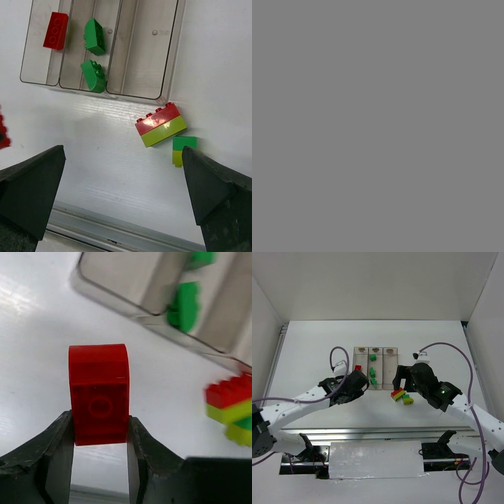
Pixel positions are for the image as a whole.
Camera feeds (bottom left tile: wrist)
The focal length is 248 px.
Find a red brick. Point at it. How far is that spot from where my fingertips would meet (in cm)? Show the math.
Where the fingertips would meet: pixel (101, 420), depth ≈ 14.9 cm
Red brick: pixel (99, 394), depth ≈ 12.4 cm
Forward = object depth - fingertip depth = 12.4 - 14.9 = -2.5 cm
Right of the fingertips ≈ 0.0 cm
Down from the fingertips ≈ -1.6 cm
Distance = √(forward² + right² + down²) = √((-2.5)² + 0.0² + (-1.6)²) = 3.0 cm
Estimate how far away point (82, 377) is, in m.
0.122
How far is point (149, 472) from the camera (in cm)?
6.8
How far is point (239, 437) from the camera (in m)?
0.310
